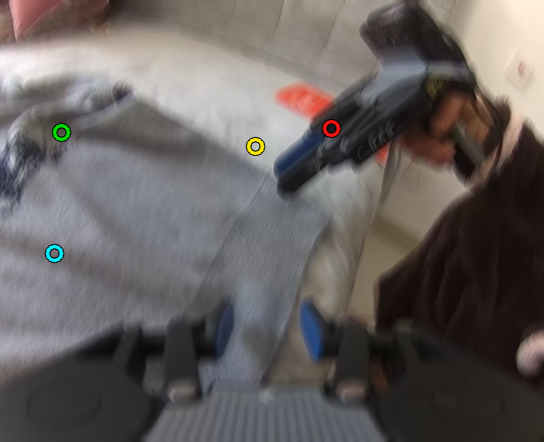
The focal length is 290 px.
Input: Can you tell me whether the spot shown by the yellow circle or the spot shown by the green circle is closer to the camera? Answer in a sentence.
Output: The closer one is the spot shown by the green circle.
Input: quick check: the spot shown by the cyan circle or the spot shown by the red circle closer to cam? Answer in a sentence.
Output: It looks like the spot shown by the cyan circle is nearer.
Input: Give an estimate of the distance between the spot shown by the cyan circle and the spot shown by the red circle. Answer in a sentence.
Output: My estimate is 25.4 cm.
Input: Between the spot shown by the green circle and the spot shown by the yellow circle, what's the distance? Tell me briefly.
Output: About 22.5 cm apart.
